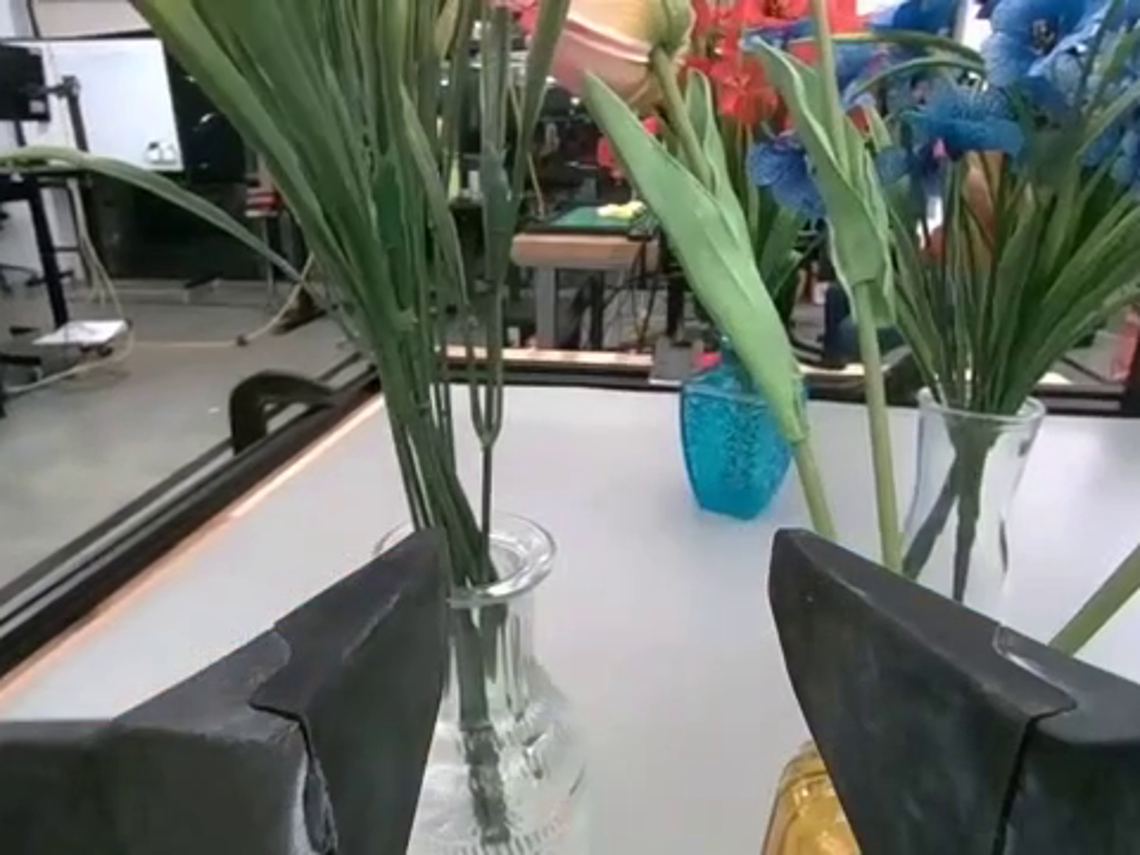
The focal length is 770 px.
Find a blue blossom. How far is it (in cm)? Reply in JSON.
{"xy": [963, 119], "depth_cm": 27.1}
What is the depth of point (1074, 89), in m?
0.245
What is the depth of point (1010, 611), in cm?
41.6
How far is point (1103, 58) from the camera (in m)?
0.243
